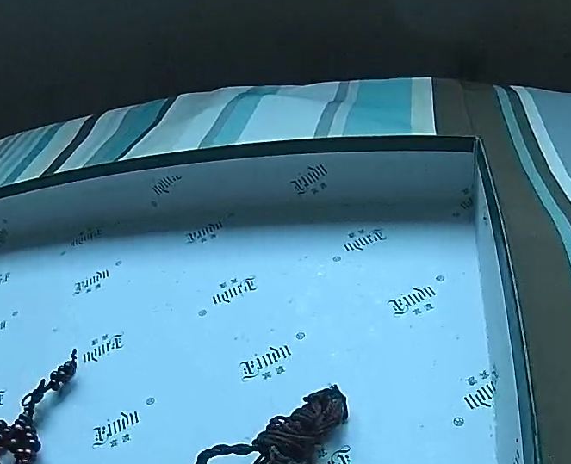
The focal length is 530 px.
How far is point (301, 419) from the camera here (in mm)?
150

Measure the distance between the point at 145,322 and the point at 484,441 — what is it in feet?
0.463

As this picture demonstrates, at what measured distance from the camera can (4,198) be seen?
287 mm

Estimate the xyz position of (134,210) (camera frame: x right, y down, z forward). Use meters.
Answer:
(-0.080, -0.014, 0.274)

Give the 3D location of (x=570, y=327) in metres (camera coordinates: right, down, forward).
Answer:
(0.105, 0.031, 0.172)

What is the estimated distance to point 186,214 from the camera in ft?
0.877

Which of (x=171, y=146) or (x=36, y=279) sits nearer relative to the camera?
(x=36, y=279)

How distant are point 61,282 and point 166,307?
0.072 meters

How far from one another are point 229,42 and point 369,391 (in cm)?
59.1

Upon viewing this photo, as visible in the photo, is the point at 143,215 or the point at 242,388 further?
the point at 143,215

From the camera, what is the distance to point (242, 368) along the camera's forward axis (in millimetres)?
184

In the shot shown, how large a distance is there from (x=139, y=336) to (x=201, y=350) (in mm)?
32

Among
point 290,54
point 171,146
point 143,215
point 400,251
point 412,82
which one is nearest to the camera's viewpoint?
point 400,251

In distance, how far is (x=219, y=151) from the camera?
0.254 metres

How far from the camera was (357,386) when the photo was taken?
0.168m

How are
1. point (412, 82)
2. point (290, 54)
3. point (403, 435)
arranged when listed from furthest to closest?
1. point (290, 54)
2. point (412, 82)
3. point (403, 435)

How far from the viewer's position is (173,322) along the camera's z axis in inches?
8.27

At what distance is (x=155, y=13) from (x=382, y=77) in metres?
0.307

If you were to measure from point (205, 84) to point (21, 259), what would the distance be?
0.476m

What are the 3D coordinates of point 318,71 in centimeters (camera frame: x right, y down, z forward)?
(3.7, -21.2, 66.8)

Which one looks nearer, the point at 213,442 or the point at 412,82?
the point at 213,442

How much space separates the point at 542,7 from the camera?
550 millimetres

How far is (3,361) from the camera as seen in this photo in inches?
8.42
